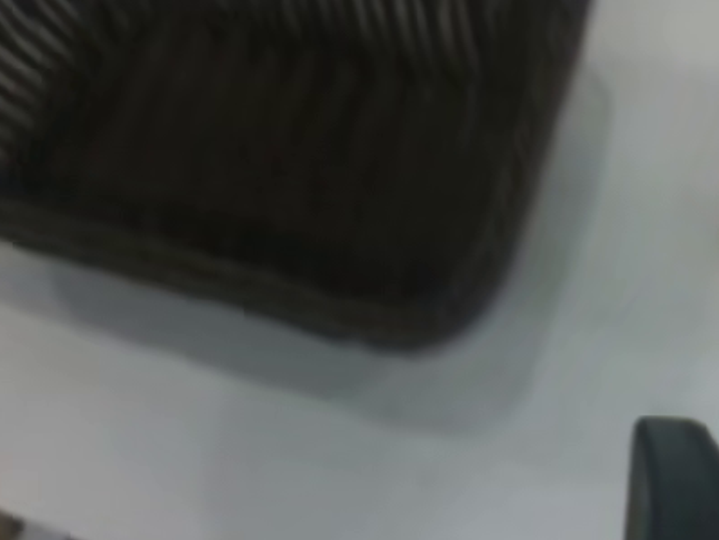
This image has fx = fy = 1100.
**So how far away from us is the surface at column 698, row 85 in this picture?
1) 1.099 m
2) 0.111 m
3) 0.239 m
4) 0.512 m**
4

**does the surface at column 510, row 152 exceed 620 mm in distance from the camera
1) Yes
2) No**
2

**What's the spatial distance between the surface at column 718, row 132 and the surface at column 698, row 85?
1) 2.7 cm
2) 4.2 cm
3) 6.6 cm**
1

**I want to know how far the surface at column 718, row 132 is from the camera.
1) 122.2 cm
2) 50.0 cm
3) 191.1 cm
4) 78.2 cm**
2

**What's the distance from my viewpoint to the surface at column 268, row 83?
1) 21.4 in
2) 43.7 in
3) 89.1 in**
1

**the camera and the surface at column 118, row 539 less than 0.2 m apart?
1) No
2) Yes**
1

